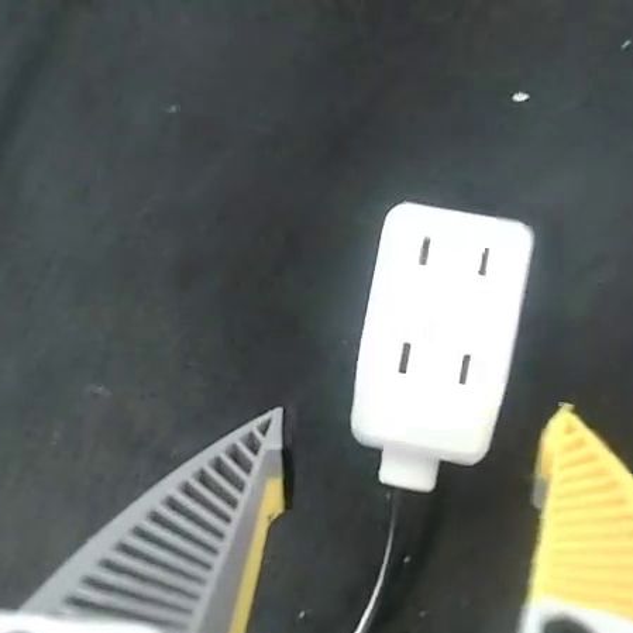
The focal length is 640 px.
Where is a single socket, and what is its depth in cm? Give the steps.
Location: (443, 330)
Edge pixels: (409, 489), (462, 212)
Size in pixels = √((462 − 409)² + (489 − 212)²) = 282 px
Actual size ≈ 5.4 cm
Depth = focal length × actual size / size in pixels = 640 × 5.4 / 282 = 12.3 cm
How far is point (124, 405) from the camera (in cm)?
15.5
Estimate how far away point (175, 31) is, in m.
0.156
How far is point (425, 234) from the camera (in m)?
0.120
